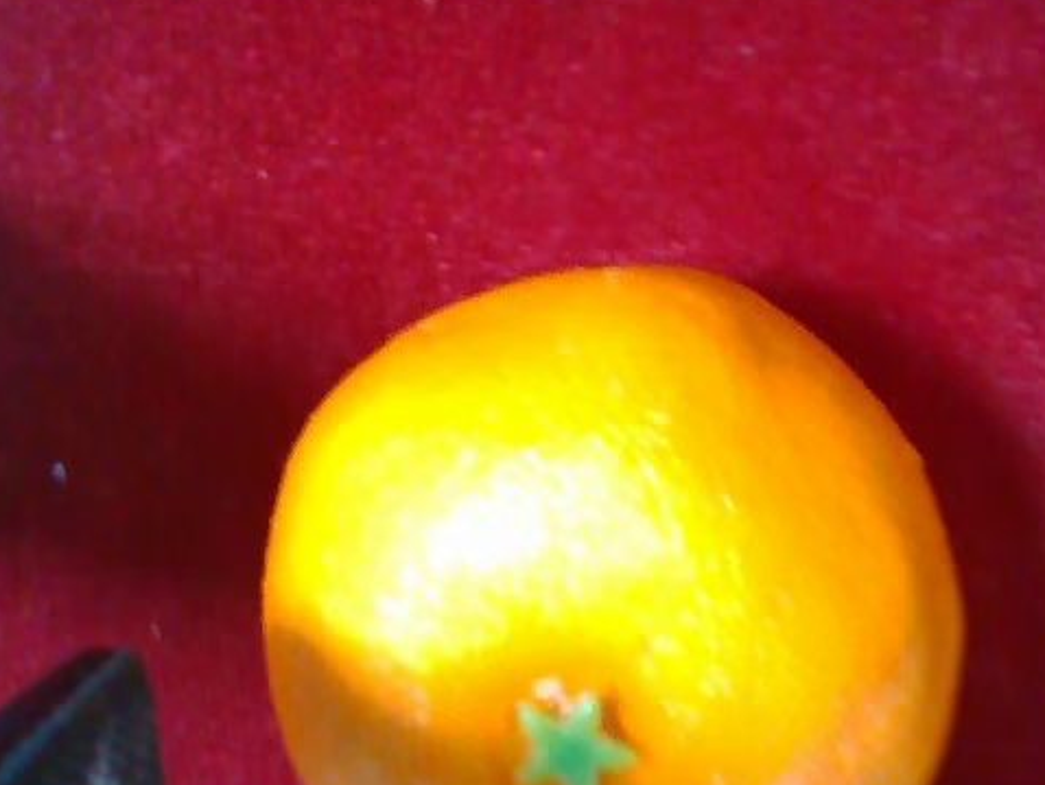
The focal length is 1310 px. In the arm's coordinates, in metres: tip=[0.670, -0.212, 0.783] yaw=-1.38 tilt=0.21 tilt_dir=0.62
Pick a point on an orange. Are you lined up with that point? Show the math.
Orange: pixel (615, 617)
Where the gripper would land: (666, 724)
Offset right in the picture ≈ -0.004 m
Offset up in the picture ≈ 0.010 m
Picture right, in the arm's axes = (cos(yaw), sin(yaw)) = (cos(-1.38), sin(-1.38)) = (0.190, -0.982)
Picture up, in the arm's axes = (-sin(yaw), cos(yaw)) = (0.982, 0.190)
Move = offset right × picture right + offset up × picture up = -0.004 × (0.190, -0.982) + 0.010 × (0.982, 0.190) = (0.009, 0.006) m
Target = tip + move = (0.670, -0.212) + (0.009, 0.006) = (0.679, -0.206) m
Length of the move = √(0.009² + 0.006²) = 0.011 m
Lined up (within 0.02 m)? 0.011 < 0.02, so yes
